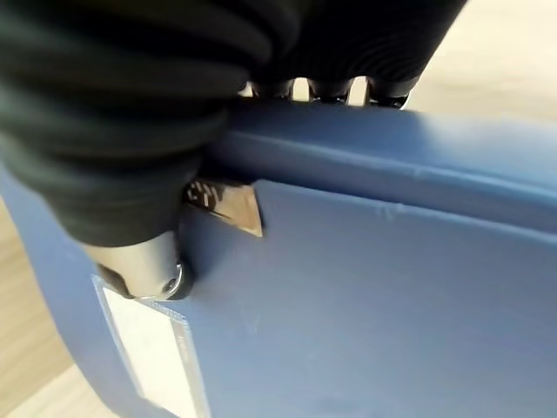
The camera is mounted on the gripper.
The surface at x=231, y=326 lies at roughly 10.6 cm from the camera.
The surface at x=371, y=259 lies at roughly 7.3 cm from the camera.
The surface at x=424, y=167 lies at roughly 6.2 cm from the camera.
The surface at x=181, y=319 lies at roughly 11.6 cm from the camera.
